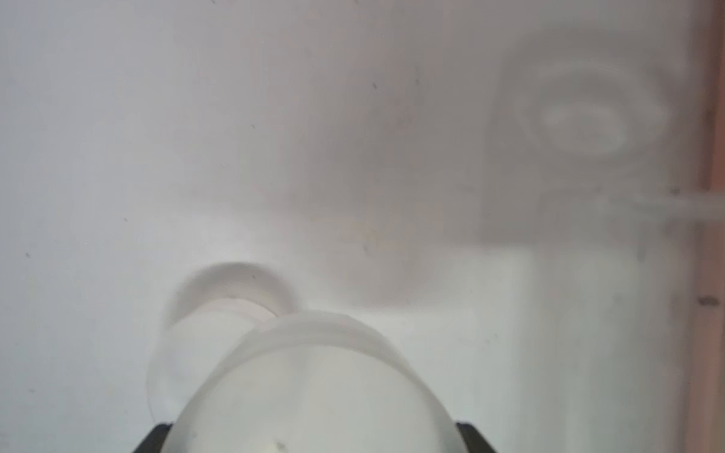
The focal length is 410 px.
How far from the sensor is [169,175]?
0.474 ft

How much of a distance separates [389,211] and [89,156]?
0.380 ft

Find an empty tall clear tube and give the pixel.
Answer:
(670, 356)

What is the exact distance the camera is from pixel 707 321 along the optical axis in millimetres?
146

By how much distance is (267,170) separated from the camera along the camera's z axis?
0.473 feet

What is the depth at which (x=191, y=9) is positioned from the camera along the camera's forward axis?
138 millimetres

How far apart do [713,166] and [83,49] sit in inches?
8.65

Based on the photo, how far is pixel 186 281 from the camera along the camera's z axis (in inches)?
5.84

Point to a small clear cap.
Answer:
(315, 447)

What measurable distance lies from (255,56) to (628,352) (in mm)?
158

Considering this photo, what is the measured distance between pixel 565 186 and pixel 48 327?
0.200 meters

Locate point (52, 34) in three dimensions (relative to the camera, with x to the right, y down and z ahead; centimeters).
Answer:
(-11.8, -6.9, 13.9)

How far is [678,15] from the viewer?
139mm

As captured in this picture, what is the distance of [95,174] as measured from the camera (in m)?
0.144

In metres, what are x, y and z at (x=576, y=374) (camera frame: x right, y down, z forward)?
(0.071, 0.046, 0.151)

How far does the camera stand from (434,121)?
0.142m
